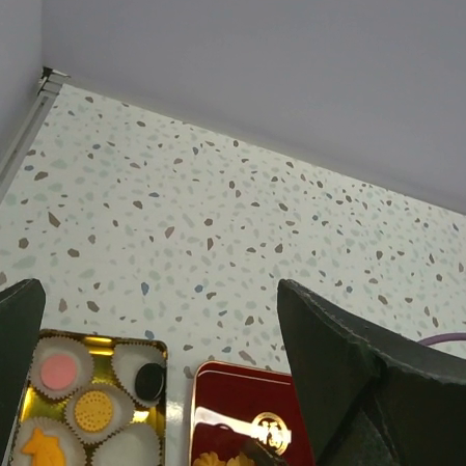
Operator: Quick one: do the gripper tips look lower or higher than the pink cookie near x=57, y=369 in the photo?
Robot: In the photo, the gripper tips appear higher than the pink cookie near x=57, y=369.
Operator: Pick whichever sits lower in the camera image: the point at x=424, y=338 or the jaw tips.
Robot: In the camera image, the point at x=424, y=338 appears lower than the jaw tips.
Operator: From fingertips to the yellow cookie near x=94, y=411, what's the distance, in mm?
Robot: That's about 417 mm.
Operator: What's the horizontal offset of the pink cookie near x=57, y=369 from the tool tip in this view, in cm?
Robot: That's 14.4 cm left.
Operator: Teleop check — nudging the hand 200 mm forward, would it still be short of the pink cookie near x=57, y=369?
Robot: no
